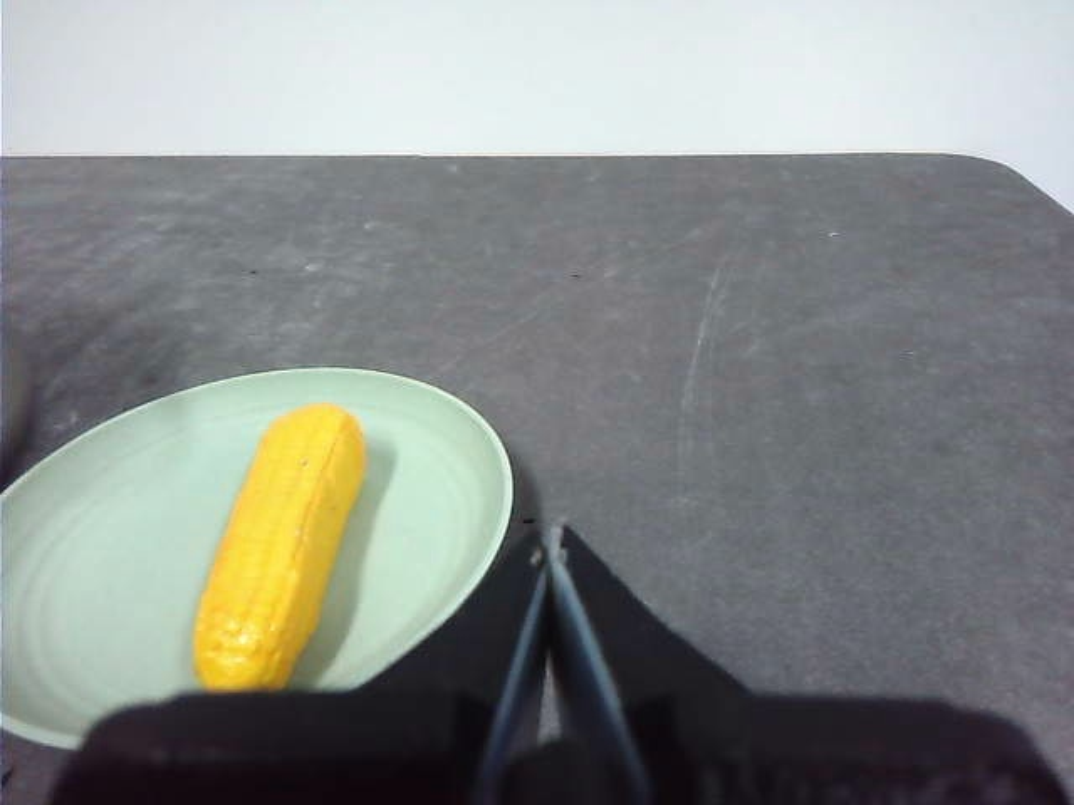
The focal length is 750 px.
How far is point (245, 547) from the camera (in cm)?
24.9
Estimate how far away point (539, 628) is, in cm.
11.1
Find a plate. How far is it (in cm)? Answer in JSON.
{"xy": [113, 524], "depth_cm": 31.1}
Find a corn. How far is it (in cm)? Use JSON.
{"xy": [259, 611], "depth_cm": 23.1}
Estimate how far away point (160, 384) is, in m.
0.412
